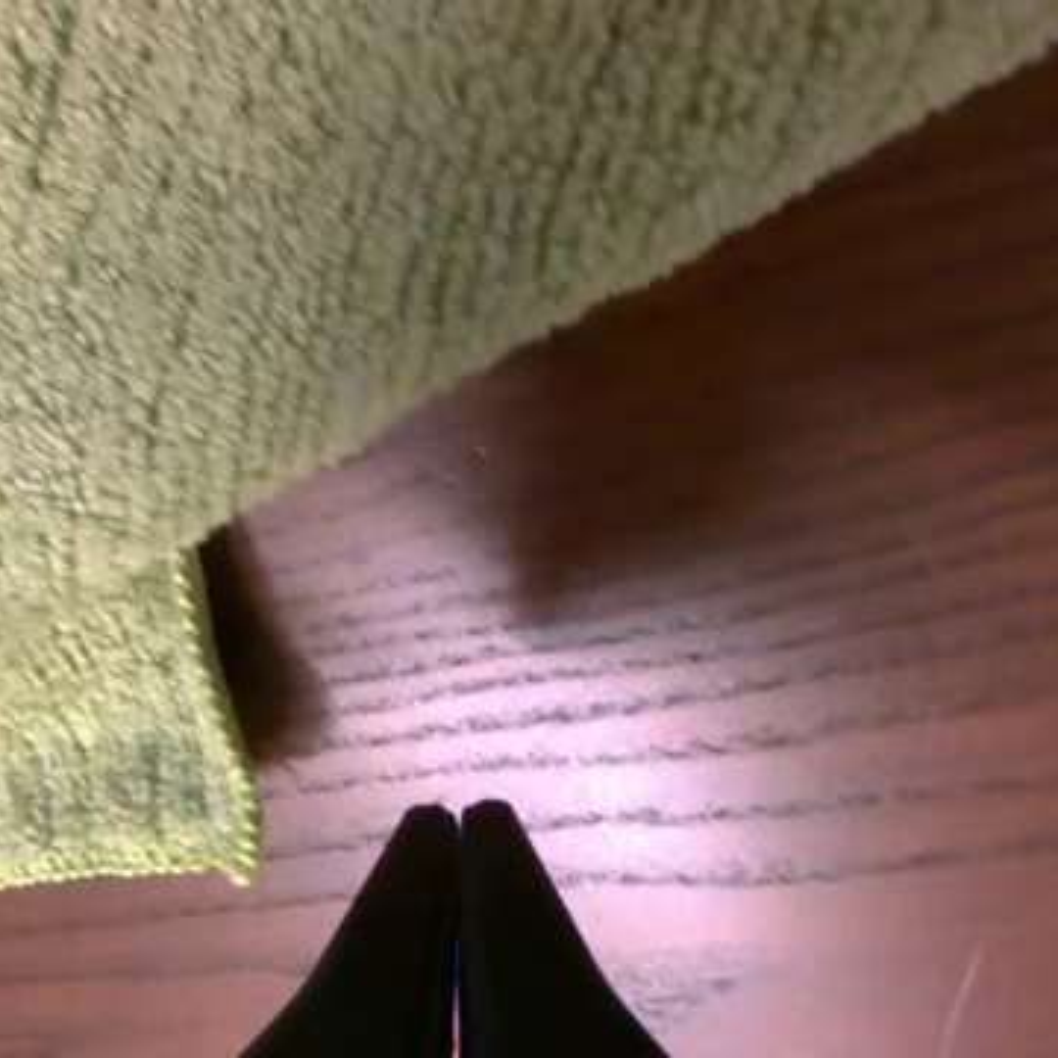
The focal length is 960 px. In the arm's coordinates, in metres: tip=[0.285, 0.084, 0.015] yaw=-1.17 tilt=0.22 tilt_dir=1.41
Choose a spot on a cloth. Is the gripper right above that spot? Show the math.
Cloth: pixel (1, 268)
Going straight down, the gripper lands at: (493, 735)
Gap right in the image ≈ -0.051 m
Gap up in the image ≈ 0.057 m
Image right, in the arm's axes = (cos(yaw), sin(yaw)) = (cos(-1.17), sin(-1.17)) = (0.390, -0.921)
Image up, in the arm's axes = (-sin(yaw), cos(yaw)) = (0.921, 0.390)
Move = gap right · image right + gap up · image up = -0.051 · (0.390, -0.921) + 0.057 · (0.921, 0.390) = (0.033, 0.069) m
Goal = tip + move = (0.285, 0.084) + (0.033, 0.069) = (0.318, 0.153) m
Length of the move = √(0.033² + 0.069²) = 0.076 m
Lined up (within 0.02 m)? 0.076 ≥ 0.02, so no
